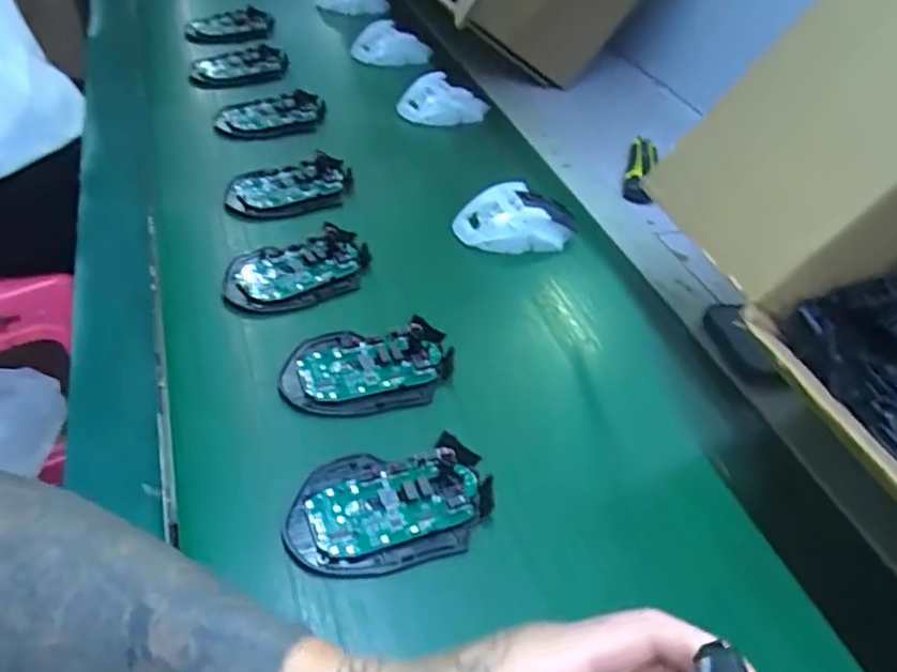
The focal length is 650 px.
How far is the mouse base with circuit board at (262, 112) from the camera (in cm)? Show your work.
Edges: (213, 125), (325, 107)
True size ≈ 12.3 cm
Apparent size = √((325 - 213)² + (125 - 107)²) = 113 px
Distance from the camera = focal length × true size / apparent size = 650 × 12.3 / 113 = 70.8 cm
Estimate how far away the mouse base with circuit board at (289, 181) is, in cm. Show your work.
Edges: (224, 203), (352, 172)
True size ≈ 12.2 cm
Apparent size = √((352 - 224)² + (203 - 172)²) = 132 px
Distance from the camera = focal length × true size / apparent size = 650 × 12.2 / 132 = 60.1 cm
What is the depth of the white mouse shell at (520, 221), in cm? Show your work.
Edges: (451, 225), (574, 225)
True size ≈ 11.4 cm
Apparent size = 574 - 451 = 123 px
Distance from the camera = focal length × true size / apparent size = 650 × 11.4 / 123 = 60.2 cm
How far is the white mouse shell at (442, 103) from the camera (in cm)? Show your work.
Edges: (395, 106), (489, 106)
True size ≈ 11.1 cm
Apparent size = 489 - 395 = 94 px
Distance from the camera = focal length × true size / apparent size = 650 × 11.1 / 94 = 76.8 cm
